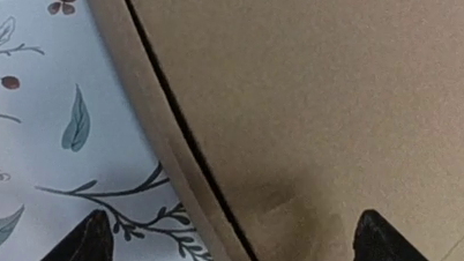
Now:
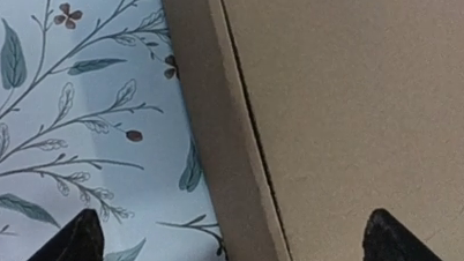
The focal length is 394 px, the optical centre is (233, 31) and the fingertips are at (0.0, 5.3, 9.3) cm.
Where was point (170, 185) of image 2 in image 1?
[50, 141]
